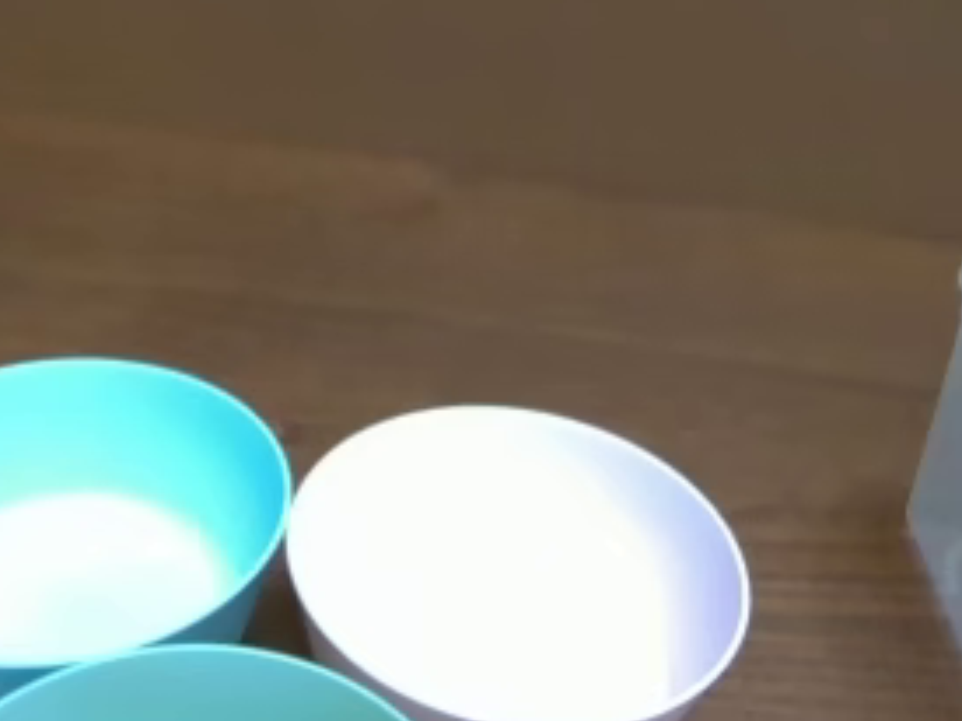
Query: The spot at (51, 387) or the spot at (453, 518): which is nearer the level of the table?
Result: The spot at (453, 518).
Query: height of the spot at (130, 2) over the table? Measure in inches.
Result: 2.6 in.
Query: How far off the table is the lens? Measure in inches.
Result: 9.6 in.
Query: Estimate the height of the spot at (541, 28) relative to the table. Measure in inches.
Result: 3.2 in.
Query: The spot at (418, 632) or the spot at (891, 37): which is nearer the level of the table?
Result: The spot at (418, 632).
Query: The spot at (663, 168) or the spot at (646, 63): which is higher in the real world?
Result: The spot at (646, 63).
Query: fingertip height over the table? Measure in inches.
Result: 6.6 in.
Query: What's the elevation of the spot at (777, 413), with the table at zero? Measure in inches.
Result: 0.0 in.
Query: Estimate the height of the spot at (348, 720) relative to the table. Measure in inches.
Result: 1.7 in.
